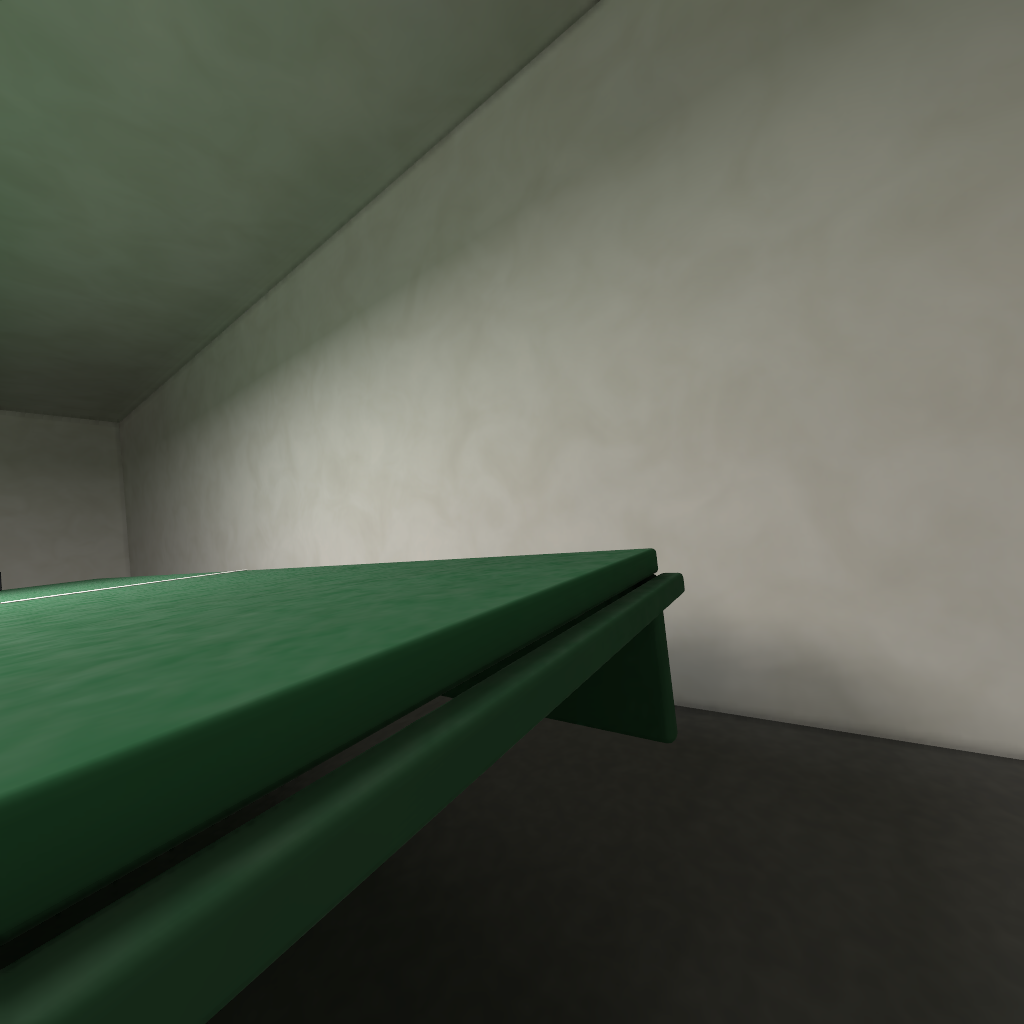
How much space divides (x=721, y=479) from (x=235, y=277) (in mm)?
3857

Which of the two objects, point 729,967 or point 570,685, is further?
point 729,967

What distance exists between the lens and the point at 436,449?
7.794ft

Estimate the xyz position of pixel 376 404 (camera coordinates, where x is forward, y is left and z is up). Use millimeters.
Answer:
(2674, 896, 711)

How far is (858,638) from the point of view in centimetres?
132.0

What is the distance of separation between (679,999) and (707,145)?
238.6cm

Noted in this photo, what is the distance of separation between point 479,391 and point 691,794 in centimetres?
190.5

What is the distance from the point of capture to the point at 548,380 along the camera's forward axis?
1.938 metres

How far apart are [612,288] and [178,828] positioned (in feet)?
6.568

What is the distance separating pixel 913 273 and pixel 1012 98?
1.471 feet

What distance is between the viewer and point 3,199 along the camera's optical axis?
2.349m

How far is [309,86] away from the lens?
1.940m

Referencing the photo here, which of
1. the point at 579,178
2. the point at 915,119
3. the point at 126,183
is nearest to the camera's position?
the point at 915,119

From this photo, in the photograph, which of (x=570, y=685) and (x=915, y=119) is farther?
(x=915, y=119)

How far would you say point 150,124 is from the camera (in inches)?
80.04

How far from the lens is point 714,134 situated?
150.6cm

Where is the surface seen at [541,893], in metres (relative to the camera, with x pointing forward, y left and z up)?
(0.879, -0.064, -0.830)

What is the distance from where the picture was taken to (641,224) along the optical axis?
166.7 cm

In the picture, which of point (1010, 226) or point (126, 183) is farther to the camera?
point (126, 183)

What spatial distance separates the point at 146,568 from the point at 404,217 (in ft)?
19.796

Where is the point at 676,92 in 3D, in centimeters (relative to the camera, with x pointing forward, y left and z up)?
(157.5, -64.1, 163.5)

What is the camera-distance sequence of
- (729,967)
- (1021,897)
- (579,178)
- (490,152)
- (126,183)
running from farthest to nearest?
(126,183) > (490,152) > (579,178) > (1021,897) > (729,967)

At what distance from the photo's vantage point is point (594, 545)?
6.011 ft
